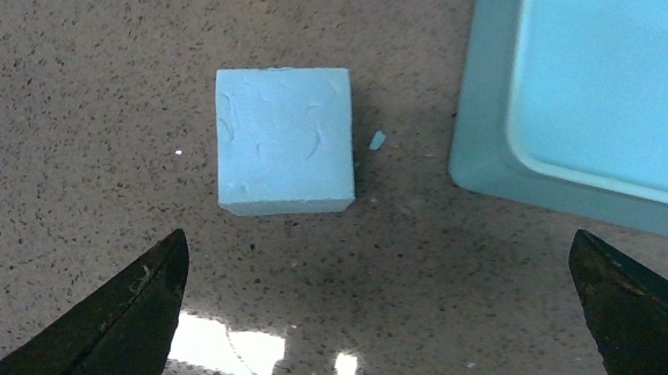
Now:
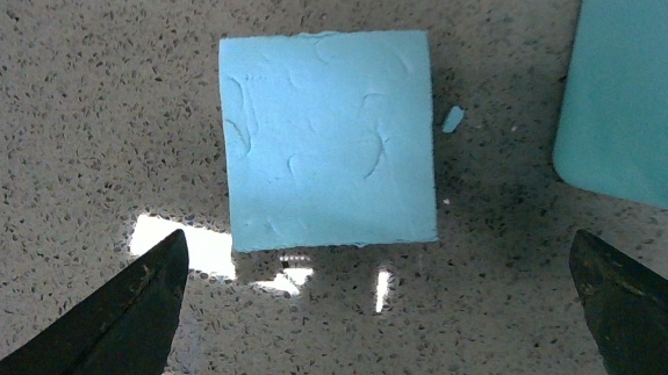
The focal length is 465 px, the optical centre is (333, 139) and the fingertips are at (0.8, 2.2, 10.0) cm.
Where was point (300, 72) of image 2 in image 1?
[267, 91]
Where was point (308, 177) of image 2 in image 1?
[271, 156]
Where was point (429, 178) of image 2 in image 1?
[349, 158]
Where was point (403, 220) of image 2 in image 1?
[332, 185]
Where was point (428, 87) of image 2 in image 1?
[349, 102]
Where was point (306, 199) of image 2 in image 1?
[268, 170]
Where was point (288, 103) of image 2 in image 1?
[259, 110]
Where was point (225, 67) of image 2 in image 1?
[220, 87]
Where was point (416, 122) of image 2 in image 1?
[341, 124]
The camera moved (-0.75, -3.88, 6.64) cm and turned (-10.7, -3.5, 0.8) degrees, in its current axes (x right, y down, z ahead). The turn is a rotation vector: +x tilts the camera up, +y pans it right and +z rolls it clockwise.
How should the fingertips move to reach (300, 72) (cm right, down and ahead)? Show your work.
In image 1: (267, 91)
Lens distortion: small
Corrected for the turn = (267, 91) rotated by (10.7, 3.5, -0.8) degrees = (293, 2)
Disparity in y = 2 - 72 = -70 px
Pixels from centre = 2 - 139 = -137 px
Depth = (focal length * move down - pixels from centre * move ahead) / disparity = (465 * (-3.88) - (-137) * 6.64) / (-70) = (-1804.2 - (-909.68)) / (-70) = -894.52 / (-70) = 12.8 cm
Right of the camera = (x - centre x) * depth / focal length = (300 - 333) * 12.8 / 465 = -0.9 cm
Down from the camera = (y - centre y) * depth / focal length = (72 - 139) * 12.8 / 465 = -1.8 cm
From the fingertips = (right, down, depth) - fingertips = (-0.9, -1.8, 12.8) - (0.8, 2.2, 10.0) = (-1.7, -4.0, 2.8) cm
Would closing now pinch that exact spot? no
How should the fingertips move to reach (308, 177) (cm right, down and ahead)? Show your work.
In image 1: (271, 156)
Lens distortion: small
Corrected for the turn = (271, 156) rotated by (10.7, 3.5, -0.8) degrees = (299, 69)
Disparity in y = 69 - 177 = -108 px
Pixels from centre = 69 - 139 = -70 px
Depth = (focal length * move down - pixels from centre * move ahead) / disparity = (465 * (-3.88) - (-70) * 6.64) / (-108) = (-1804.2 - (-464.8)) / (-108) = -1339.4 / (-108) = 12.4 cm
Right of the camera = (x - centre x) * depth / focal length = (308 - 333) * 12.4 / 465 = -0.7 cm
Down from the camera = (y - centre y) * depth / focal length = (177 - 139) * 12.4 / 465 = 1.0 cm
From the fingertips = (right, down, depth) - fingertips = (-0.7, 1.0, 12.4) - (0.8, 2.2, 10.0) = (-1.5, -1.2, 2.4) cm
Would closing now pinch that exact spot? no
